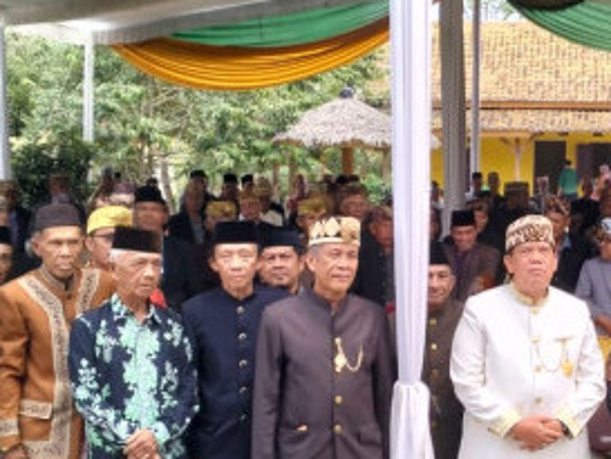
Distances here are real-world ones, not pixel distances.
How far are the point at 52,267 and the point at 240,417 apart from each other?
2.81 feet

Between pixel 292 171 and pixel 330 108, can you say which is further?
pixel 292 171

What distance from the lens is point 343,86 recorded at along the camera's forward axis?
21.5m

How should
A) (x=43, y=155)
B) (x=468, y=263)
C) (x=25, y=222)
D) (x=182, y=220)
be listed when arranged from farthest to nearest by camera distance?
(x=43, y=155) > (x=25, y=222) > (x=182, y=220) > (x=468, y=263)

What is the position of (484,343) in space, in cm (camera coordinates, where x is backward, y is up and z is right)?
(-398, -41, 65)

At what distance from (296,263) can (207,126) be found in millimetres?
17314

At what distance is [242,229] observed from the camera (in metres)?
4.14

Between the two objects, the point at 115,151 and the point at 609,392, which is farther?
the point at 115,151

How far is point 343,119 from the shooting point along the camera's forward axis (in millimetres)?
16606

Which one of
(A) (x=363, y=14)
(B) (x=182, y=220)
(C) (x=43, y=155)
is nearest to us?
(B) (x=182, y=220)

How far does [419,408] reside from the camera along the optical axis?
3826 millimetres

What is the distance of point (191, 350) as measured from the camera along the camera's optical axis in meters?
3.95

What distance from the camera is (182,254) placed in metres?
6.46

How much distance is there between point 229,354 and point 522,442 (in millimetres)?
1085

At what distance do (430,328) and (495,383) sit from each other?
1.21ft

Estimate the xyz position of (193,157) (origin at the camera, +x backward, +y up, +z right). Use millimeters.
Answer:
(-21440, 1322, -2042)

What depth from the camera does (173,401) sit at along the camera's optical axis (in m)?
3.85

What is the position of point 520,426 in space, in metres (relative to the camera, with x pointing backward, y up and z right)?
(-3.81, -0.69, 0.75)

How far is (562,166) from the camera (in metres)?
24.0

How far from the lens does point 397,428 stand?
3868 millimetres

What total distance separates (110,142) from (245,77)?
8199 mm

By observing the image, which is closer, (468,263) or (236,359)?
(236,359)

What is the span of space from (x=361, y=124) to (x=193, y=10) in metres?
5.11
